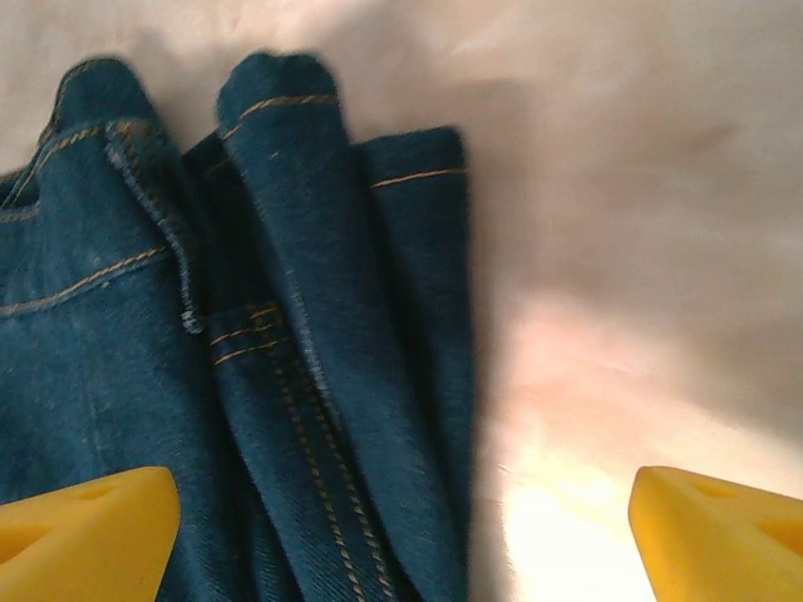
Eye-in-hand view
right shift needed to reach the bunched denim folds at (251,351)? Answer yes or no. no
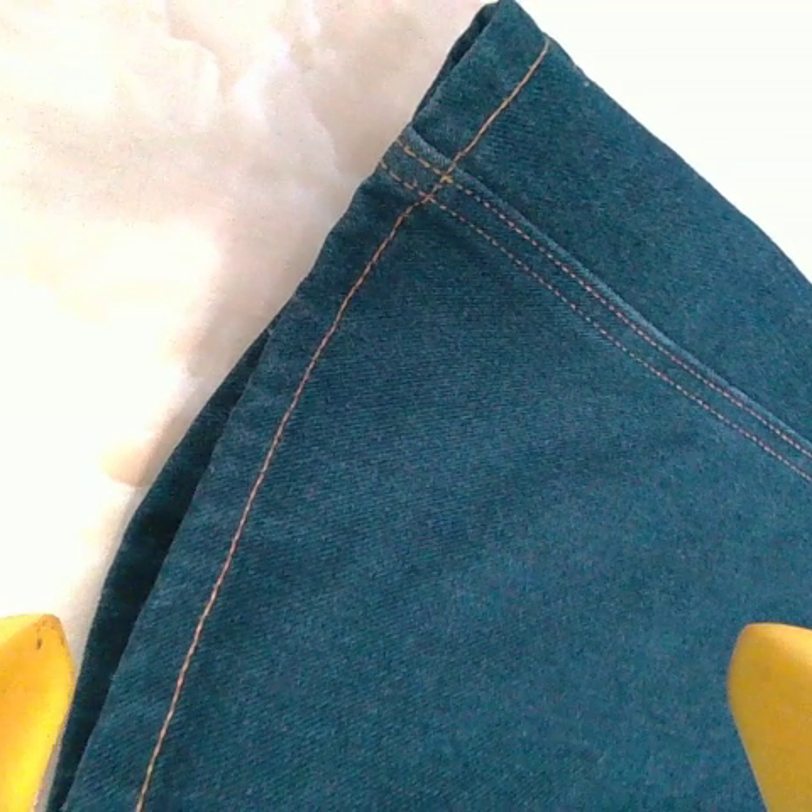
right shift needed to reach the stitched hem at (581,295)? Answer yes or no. yes
